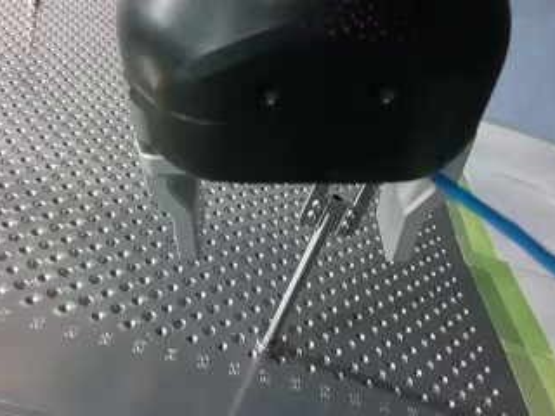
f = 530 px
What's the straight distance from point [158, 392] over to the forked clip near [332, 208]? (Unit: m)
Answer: I get 0.141 m.
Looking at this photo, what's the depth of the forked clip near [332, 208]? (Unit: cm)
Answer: Approximately 27.9 cm.
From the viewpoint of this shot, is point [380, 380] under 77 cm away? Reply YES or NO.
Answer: YES
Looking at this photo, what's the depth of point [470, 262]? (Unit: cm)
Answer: Close to 51.4 cm.
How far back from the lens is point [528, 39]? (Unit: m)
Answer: 1.120 m, roughly.
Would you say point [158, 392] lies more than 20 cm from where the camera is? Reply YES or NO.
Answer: YES
